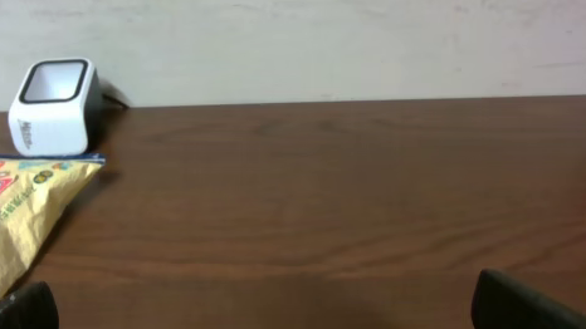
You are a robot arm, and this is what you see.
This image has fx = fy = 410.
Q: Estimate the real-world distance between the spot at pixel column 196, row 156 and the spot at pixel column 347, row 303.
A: about 0.259 meters
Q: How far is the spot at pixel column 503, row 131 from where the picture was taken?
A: about 0.542 meters
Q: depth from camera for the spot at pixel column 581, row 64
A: about 0.625 meters
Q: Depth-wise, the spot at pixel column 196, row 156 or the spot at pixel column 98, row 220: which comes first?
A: the spot at pixel column 98, row 220
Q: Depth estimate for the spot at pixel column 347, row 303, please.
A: about 0.298 meters
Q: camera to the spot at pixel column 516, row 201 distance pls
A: about 0.410 meters
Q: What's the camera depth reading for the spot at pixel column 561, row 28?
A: about 0.596 meters
